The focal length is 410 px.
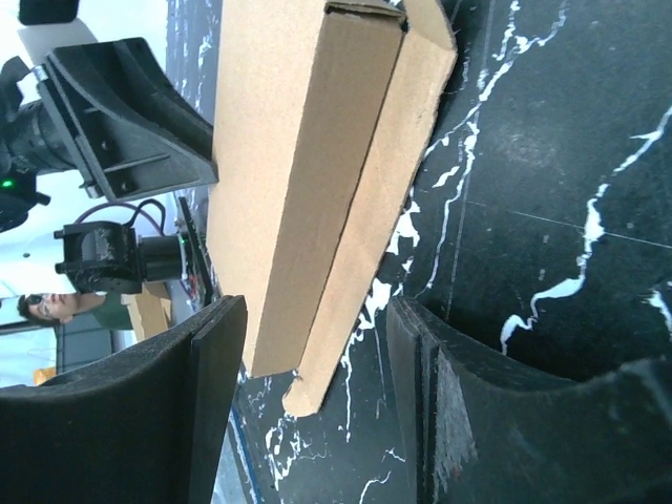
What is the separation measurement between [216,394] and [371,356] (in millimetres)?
84

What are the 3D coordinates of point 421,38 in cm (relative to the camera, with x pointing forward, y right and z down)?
(13.1, 2.7, -7.0)

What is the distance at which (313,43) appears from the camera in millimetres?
134

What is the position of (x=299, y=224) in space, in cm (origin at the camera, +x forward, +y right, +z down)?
(17.9, -1.6, -1.4)

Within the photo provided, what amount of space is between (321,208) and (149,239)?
1.416 feet

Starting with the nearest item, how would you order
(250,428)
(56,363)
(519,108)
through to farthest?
(519,108), (250,428), (56,363)

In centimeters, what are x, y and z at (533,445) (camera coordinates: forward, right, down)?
(5.4, 2.6, 2.5)

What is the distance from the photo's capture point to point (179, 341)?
9.6cm

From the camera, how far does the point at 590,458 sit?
0.143ft

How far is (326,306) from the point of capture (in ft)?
0.699

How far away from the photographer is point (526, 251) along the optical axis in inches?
4.30

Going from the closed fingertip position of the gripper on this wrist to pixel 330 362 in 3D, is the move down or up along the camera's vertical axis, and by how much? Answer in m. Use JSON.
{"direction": "down", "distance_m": 0.039}

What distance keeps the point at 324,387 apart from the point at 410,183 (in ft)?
0.420

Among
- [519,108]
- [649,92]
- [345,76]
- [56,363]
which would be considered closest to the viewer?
[649,92]

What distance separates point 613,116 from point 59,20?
13.09 inches

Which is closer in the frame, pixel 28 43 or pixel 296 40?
pixel 296 40

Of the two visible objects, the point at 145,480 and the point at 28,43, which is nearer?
the point at 145,480

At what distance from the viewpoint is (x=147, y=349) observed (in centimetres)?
9.3

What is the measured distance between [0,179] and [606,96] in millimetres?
404

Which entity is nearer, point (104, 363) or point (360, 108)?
point (104, 363)

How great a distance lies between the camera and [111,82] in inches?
10.70

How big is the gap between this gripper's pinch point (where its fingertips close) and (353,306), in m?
0.044

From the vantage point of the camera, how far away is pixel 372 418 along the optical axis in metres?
0.187

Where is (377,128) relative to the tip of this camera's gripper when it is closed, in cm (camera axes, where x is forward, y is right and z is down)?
(0.8, 2.4, -6.5)

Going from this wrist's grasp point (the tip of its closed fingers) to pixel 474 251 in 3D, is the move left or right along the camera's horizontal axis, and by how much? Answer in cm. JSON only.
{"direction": "right", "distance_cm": 5.0}

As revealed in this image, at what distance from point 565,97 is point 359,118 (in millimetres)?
74

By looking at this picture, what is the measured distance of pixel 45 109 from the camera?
0.290 m
